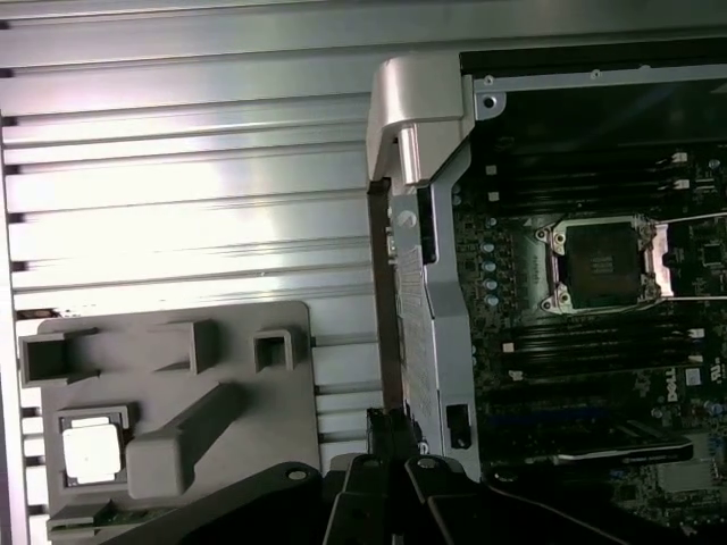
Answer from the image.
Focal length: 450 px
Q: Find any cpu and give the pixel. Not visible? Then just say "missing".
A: (92, 451)
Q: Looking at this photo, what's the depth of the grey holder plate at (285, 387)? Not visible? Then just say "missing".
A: Depth: 362 millimeters.
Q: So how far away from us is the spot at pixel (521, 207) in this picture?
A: 351 millimeters, roughly.
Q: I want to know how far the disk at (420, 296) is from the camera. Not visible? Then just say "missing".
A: missing
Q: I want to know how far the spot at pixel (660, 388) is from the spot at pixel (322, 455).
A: Estimated: 277 millimeters.
